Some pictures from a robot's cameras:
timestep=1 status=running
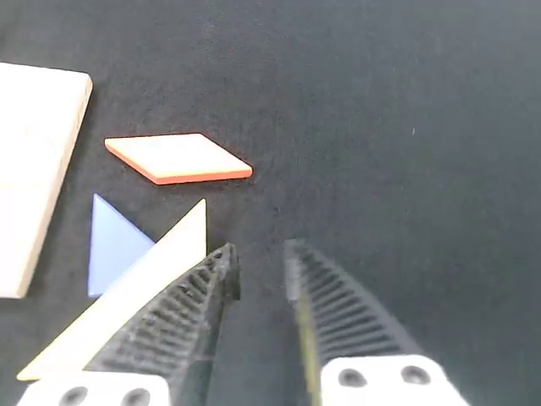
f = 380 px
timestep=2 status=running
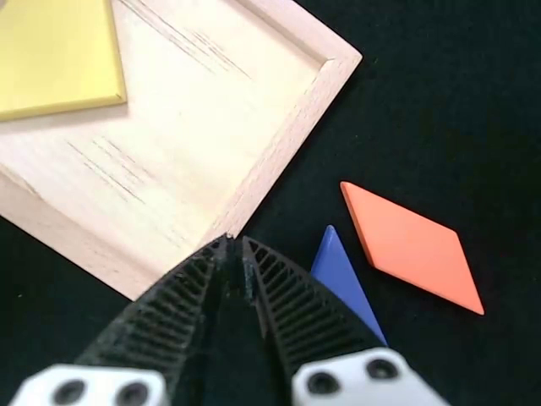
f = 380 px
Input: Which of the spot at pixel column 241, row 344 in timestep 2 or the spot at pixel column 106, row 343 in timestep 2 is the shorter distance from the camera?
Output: The spot at pixel column 106, row 343 in timestep 2
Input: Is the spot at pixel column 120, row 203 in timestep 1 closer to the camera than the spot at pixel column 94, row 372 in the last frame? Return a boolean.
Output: False
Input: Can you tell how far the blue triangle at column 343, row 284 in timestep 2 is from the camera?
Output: Roughly 0.146 meters
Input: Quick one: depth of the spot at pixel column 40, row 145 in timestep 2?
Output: Roughly 0.140 meters
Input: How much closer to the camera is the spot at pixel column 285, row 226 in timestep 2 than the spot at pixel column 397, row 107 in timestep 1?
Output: 0.089 meters
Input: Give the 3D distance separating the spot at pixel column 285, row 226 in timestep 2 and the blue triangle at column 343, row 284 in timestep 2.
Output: Roughly 0.031 meters
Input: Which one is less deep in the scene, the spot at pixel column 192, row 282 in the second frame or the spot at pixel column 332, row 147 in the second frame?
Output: The spot at pixel column 192, row 282 in the second frame
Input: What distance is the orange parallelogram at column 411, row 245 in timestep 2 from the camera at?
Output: Roughly 0.148 meters
